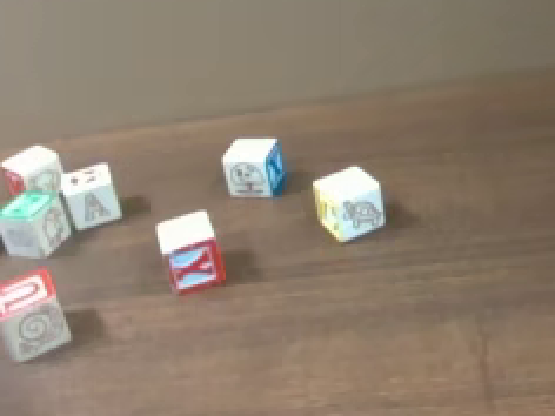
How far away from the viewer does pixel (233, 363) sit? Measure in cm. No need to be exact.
39 cm

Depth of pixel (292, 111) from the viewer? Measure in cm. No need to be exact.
63 cm

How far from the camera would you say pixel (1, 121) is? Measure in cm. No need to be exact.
66 cm

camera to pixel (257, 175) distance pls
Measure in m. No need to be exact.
0.51 m

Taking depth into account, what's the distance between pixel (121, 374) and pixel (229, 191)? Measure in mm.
171 mm

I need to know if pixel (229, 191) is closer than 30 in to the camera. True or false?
true

